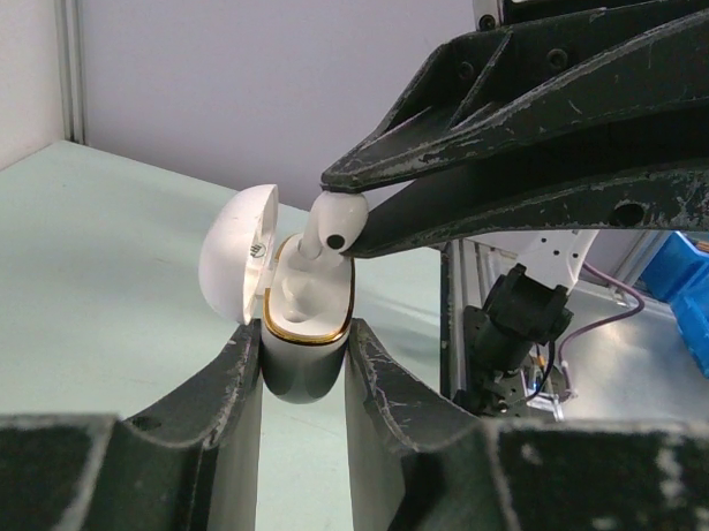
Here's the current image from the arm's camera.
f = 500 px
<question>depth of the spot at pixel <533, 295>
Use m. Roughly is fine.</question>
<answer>approximately 0.55 m</answer>
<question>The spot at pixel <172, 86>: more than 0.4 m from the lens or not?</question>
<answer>yes</answer>
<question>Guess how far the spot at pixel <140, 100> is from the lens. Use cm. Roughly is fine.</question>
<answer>approximately 86 cm</answer>
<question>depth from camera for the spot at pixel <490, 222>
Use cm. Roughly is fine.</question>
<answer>approximately 14 cm</answer>
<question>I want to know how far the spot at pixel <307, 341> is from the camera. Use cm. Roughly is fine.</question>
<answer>approximately 12 cm</answer>
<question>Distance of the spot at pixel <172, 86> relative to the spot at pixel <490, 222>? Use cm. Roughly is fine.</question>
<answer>approximately 84 cm</answer>
